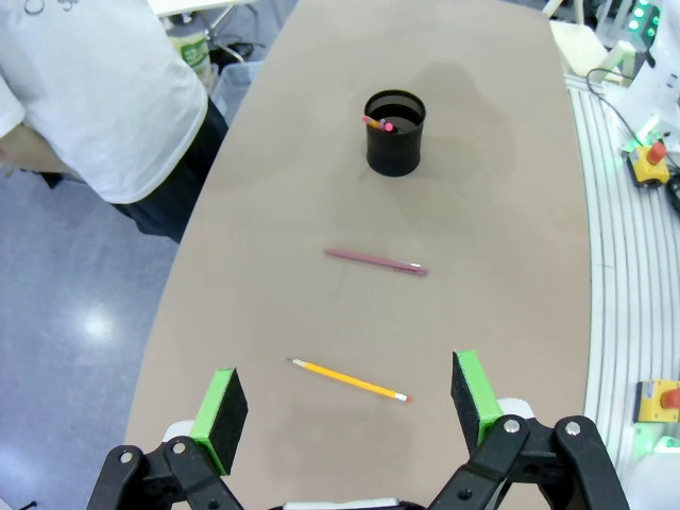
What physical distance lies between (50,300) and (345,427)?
1.929 meters

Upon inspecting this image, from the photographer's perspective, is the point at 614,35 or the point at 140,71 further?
the point at 614,35

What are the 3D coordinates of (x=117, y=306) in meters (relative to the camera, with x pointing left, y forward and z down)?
(1.038, 1.563, 0.198)

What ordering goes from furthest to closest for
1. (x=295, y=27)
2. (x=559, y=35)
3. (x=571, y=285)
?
(x=559, y=35), (x=295, y=27), (x=571, y=285)

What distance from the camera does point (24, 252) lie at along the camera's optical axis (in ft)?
5.720

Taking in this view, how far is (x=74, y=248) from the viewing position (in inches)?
67.29

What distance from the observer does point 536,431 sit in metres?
0.092

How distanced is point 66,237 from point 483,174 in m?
2.107

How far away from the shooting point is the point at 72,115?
47.8cm

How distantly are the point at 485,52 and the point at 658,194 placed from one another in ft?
1.655

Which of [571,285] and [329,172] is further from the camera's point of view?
[329,172]

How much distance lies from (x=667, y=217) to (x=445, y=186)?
22.63 inches

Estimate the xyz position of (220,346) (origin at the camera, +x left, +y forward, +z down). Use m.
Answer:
(0.163, 0.490, 0.111)

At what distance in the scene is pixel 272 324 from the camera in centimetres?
49.6

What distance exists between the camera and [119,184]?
635 mm

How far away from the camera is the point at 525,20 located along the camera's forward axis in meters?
0.692

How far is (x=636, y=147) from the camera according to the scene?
0.678 meters
